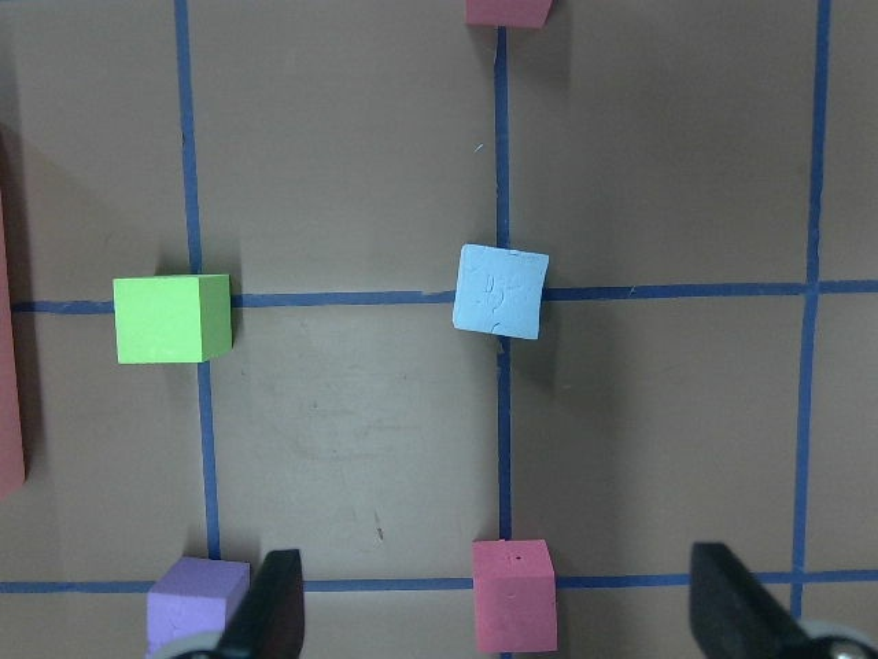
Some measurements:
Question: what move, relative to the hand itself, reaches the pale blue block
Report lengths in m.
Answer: right: 0.024 / up: 0.050 / forward: 0.288

